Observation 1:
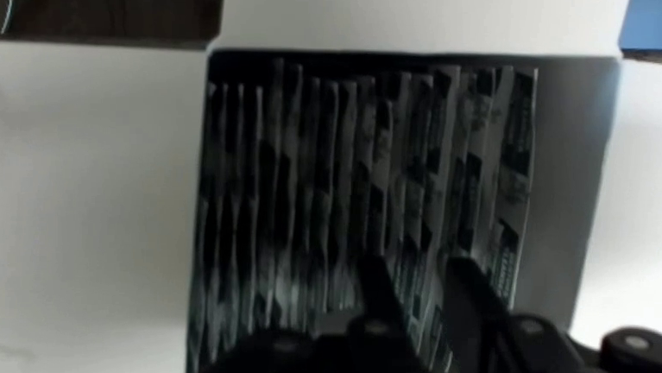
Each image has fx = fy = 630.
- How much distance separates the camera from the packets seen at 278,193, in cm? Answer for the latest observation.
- 17.8 centimetres
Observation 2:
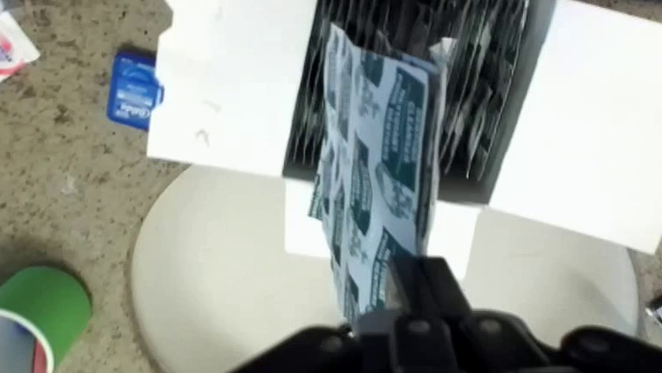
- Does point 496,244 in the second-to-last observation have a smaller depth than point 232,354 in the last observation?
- Yes
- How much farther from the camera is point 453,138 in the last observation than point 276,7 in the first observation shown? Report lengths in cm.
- 19.0 centimetres
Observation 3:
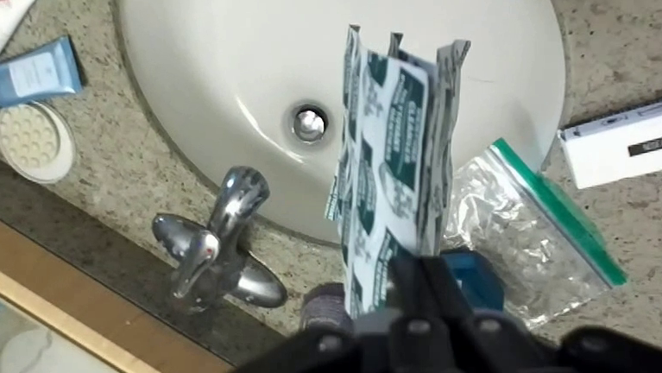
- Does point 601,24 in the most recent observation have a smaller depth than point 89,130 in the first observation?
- No
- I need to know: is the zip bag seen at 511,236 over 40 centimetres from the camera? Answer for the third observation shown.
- Yes
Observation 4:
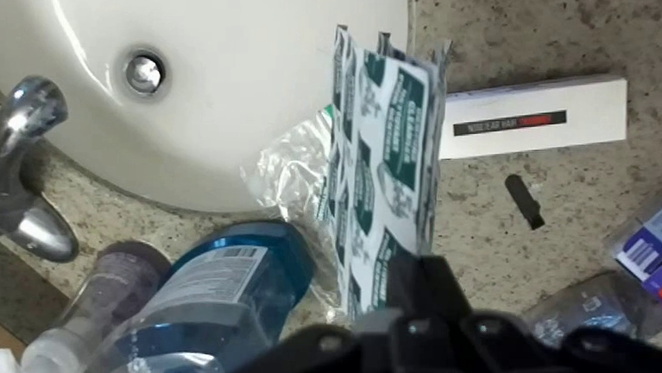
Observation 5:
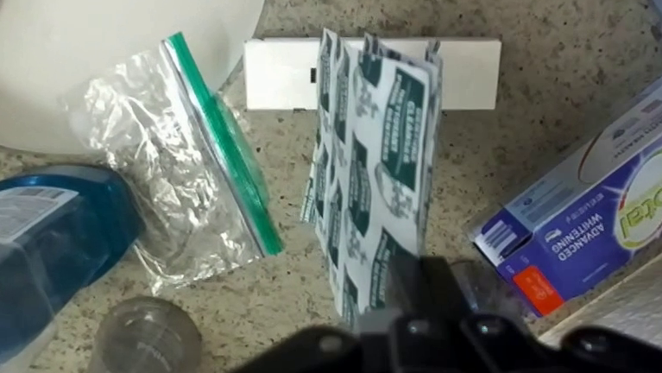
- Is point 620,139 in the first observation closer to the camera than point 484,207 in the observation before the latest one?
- Yes
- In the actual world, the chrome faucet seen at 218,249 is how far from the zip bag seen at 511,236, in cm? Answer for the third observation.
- 25.9 centimetres
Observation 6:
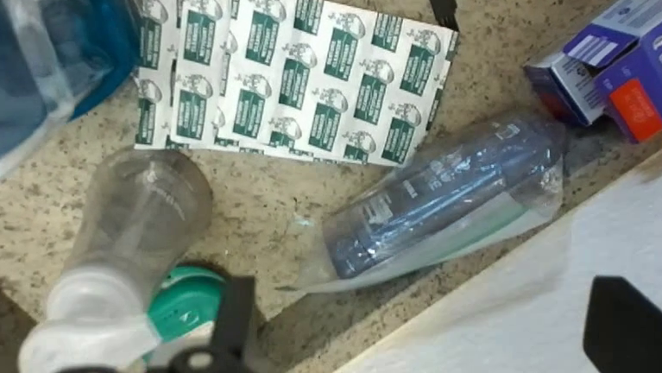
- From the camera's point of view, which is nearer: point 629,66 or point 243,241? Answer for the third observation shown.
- Point 629,66
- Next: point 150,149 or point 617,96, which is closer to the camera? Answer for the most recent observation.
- Point 617,96
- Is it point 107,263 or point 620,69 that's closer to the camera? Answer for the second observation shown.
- Point 620,69
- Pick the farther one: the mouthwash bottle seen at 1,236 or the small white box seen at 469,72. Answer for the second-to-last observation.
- The small white box
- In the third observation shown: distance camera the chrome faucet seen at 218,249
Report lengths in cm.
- 53.1 centimetres
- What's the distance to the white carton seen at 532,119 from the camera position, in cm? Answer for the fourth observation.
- 44.8 centimetres
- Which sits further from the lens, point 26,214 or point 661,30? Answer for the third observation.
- Point 26,214
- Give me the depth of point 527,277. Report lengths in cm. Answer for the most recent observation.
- 34.4 centimetres
